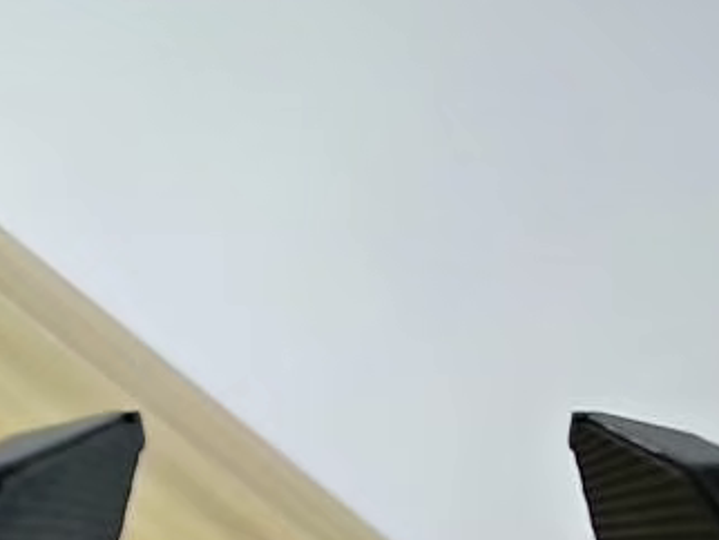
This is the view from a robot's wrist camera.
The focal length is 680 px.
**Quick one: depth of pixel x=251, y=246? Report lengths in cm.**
60.9

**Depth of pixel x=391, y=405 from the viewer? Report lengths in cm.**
62.6

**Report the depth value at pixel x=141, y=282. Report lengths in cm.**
60.3

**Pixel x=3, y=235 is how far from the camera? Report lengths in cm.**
58.6

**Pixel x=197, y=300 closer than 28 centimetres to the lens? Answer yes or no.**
No.

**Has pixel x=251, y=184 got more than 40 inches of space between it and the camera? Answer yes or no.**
No.

